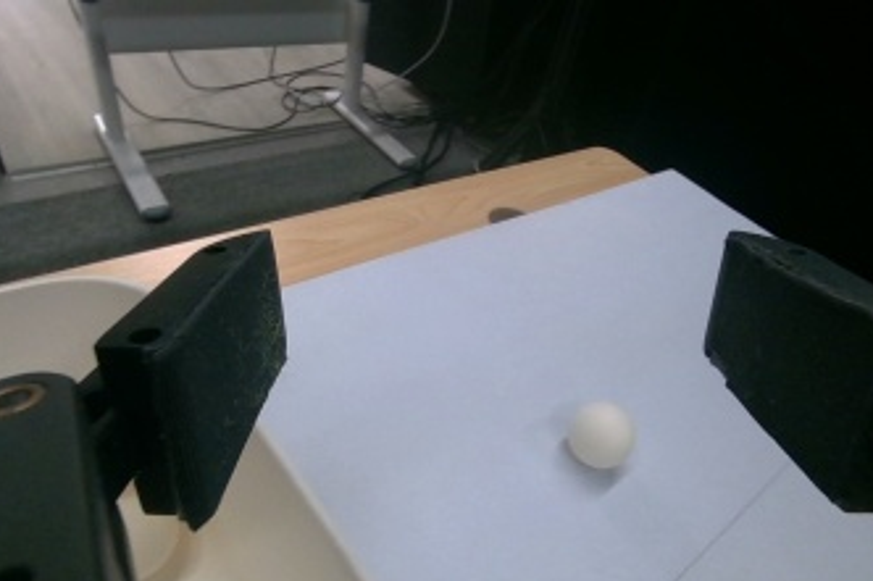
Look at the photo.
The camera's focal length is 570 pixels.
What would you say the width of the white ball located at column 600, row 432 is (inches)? 1.4 in wide.
